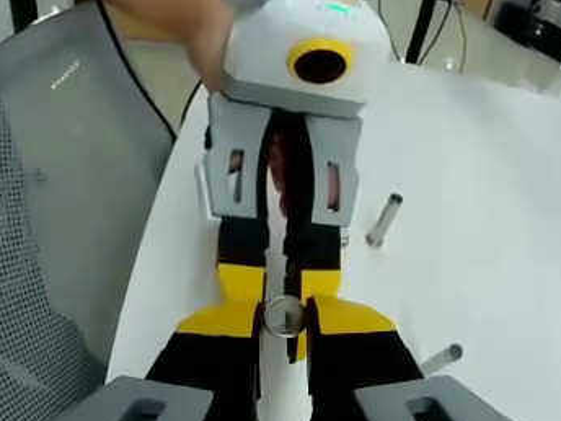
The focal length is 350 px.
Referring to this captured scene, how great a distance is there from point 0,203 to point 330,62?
0.224 meters

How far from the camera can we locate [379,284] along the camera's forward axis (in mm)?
278

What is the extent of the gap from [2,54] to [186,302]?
229 mm

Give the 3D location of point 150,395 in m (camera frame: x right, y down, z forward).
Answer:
(-0.025, 0.039, 0.060)

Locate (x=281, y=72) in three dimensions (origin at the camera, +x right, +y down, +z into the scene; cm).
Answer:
(0.1, -5.9, 14.0)

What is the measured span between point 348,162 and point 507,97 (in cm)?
61.5

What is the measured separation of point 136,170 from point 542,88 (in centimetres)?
382.9

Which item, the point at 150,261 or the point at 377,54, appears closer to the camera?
the point at 377,54

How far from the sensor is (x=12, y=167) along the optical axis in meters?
0.187

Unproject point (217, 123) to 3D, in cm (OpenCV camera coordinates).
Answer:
(-3.1, -4.2, 16.3)

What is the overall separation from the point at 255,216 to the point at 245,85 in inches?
2.38

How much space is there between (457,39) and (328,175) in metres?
3.859

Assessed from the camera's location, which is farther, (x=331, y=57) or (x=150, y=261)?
(x=150, y=261)

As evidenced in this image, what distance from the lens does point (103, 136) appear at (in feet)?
0.893

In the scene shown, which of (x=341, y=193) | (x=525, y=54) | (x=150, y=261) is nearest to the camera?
(x=341, y=193)

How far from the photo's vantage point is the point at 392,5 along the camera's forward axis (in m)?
3.249

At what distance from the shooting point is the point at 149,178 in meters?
0.328

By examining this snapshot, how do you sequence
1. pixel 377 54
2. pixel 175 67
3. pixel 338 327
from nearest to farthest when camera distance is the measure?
pixel 338 327, pixel 377 54, pixel 175 67

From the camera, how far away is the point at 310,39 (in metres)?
0.123

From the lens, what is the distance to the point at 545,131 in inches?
19.78

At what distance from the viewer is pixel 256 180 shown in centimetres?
16.5

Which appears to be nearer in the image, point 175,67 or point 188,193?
point 188,193

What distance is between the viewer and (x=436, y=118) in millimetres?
466
